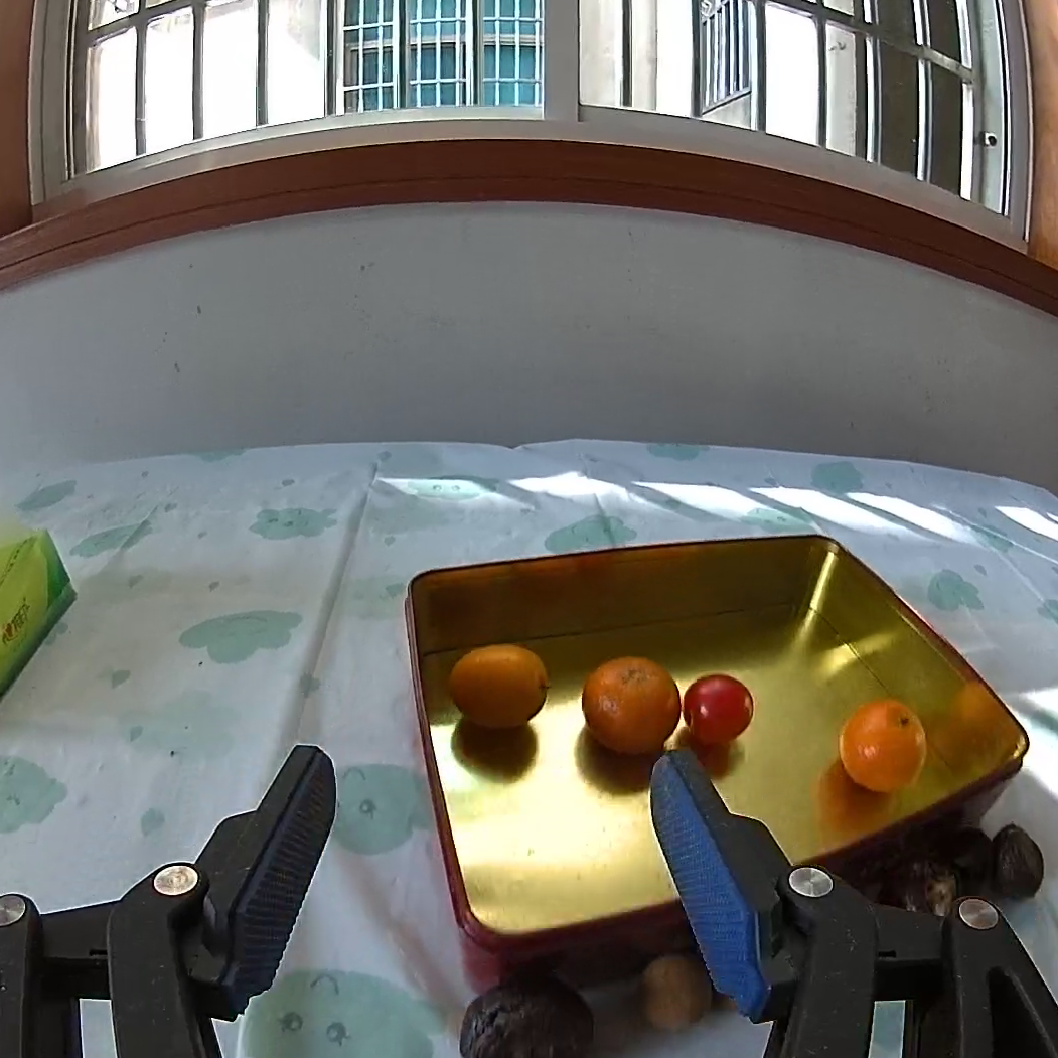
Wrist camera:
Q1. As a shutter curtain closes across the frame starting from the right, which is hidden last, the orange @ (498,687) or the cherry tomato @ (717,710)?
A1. The orange

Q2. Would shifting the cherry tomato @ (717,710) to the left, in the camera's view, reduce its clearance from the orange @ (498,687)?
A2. Yes

